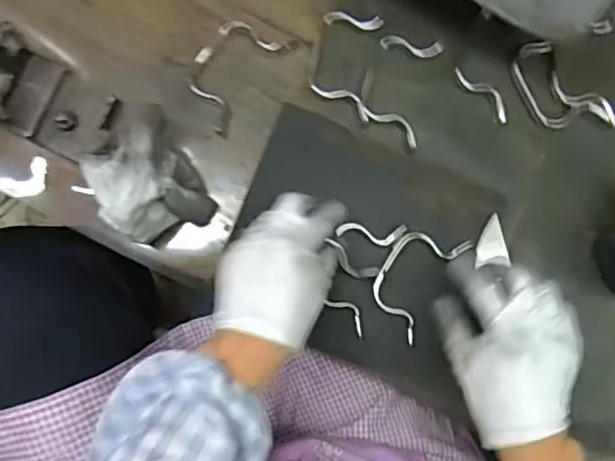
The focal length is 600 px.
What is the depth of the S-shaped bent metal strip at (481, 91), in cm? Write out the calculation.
Opposite edges: (454, 68), (507, 119)
True size ~ 6.2 cm
Size in pixels = sqrt((507 - 454)**2 + (119 - 68)**2) = 74 px
Depth = focal length * true size / size in pixels = 600 * 6.2 / 74 = 50.3 cm
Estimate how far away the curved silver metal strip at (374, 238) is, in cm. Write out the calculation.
Opposite edges: (335, 232), (403, 236)
True size ~ 5.5 cm
Size in pixels = sqrt((403 - 335)**2 + (236 - 232)**2) = 68 px
Depth = focal length * true size / size in pixels = 600 * 5.5 / 68 = 48.5 cm
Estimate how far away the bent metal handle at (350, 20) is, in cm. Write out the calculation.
Opposite edges: (323, 17), (384, 25)
True size ~ 5.1 cm
Size in pixels = sqrt((384 - 323)**2 + (25 - 17)**2) = 62 px
Depth = focal length * true size / size in pixels = 600 * 5.1 / 62 = 49.4 cm
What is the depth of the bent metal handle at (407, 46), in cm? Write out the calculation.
Opposite edges: (378, 43), (443, 52)
True size ~ 5.4 cm
Size in pixels = sqrt((443 - 378)**2 + (52 - 43)**2) = 66 px
Depth = focal length * true size / size in pixels = 600 * 5.4 / 66 = 49.1 cm
